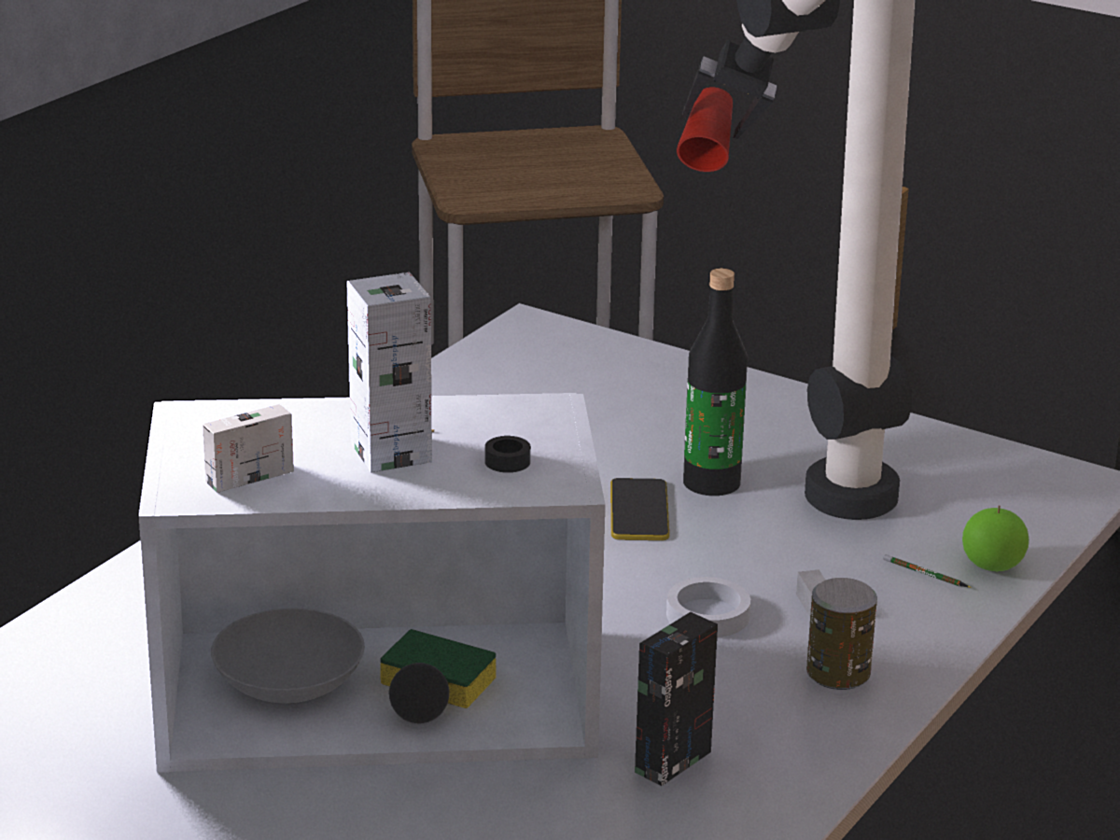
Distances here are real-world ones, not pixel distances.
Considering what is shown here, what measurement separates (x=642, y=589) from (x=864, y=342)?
0.42 m

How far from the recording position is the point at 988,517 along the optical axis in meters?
3.06

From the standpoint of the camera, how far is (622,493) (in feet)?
10.63

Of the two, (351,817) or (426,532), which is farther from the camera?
(426,532)

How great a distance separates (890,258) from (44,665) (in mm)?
1133

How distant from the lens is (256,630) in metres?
2.86

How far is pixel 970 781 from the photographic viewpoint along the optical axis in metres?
3.87

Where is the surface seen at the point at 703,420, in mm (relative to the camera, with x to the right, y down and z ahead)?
(185, 1, 3208)

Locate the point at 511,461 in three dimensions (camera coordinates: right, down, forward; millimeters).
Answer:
(-51, 44, 2630)

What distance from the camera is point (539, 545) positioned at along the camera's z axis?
2.89 metres

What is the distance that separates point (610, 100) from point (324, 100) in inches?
66.00

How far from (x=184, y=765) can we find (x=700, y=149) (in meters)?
1.23

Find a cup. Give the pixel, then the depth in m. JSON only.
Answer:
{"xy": [707, 132], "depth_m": 3.385}

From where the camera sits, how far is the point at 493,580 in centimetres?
290.6

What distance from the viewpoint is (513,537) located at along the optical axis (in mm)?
2882

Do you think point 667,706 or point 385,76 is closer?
point 667,706

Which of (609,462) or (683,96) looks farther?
(683,96)

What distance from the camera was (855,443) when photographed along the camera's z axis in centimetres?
317.9

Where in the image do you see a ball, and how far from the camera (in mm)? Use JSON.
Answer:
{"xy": [419, 693], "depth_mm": 2708}
